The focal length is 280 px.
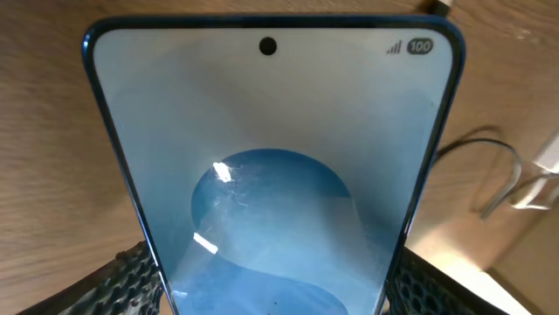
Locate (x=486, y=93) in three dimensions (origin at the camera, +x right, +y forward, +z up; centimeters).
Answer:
(17.6, 24.0, 5.5)

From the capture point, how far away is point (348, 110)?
6.2cm

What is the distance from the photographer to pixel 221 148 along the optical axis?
0.221 feet

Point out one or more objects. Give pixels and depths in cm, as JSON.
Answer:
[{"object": "phone", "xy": [272, 176], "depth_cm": 7.1}]

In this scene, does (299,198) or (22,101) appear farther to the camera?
(22,101)

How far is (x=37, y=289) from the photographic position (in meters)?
0.146

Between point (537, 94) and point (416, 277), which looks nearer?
point (416, 277)

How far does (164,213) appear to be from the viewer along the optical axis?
0.251ft

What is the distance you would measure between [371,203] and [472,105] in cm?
22.7

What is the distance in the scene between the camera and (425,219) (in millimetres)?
337

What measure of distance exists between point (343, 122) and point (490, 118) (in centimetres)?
28.2

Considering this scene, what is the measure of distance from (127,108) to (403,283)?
8.3cm

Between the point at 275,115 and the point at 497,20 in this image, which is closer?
the point at 275,115

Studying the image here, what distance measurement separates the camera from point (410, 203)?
0.073m

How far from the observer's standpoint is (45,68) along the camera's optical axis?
9.8 cm

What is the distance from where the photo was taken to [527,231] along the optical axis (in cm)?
72.3

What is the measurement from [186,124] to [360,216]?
5.0 centimetres

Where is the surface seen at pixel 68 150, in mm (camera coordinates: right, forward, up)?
(-87, 115, 3)
